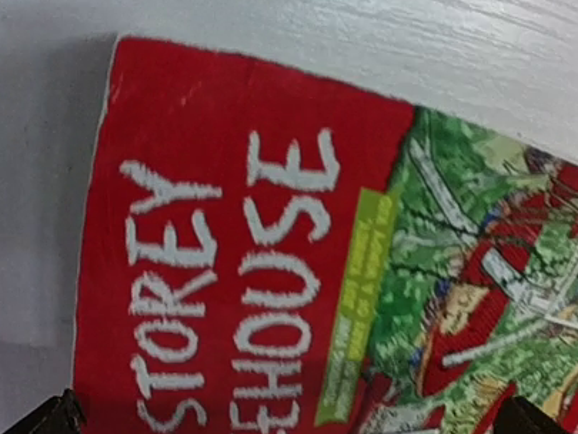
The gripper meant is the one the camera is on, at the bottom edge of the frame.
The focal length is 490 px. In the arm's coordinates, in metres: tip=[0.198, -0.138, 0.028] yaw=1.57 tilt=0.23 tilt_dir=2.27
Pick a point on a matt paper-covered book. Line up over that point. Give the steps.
Matt paper-covered book: at (330, 267)
Going straight down, the gripper lands at: (280, 397)
Gap right in the image ≈ 0.010 m
Gap up in the image ≈ 0.034 m
Image right, in the arm's axes = (cos(yaw), sin(yaw)) = (cos(1.57), sin(1.57)) = (0.001, 1.000)
Image up, in the arm's axes = (-sin(yaw), cos(yaw)) = (-1.000, 0.001)
Move = gap right × image right + gap up × image up = 0.010 × (0.001, 1.000) + 0.034 × (-1.000, 0.001) = (-0.034, 0.010) m
New position = tip + move = (0.198, -0.138) + (-0.034, 0.010) = (0.164, -0.128) m
Length of the move = √((-0.034)² + 0.010²) = 0.035 m
Lined up before the move (within 0.02 m)? 0.035 ≥ 0.02, so no
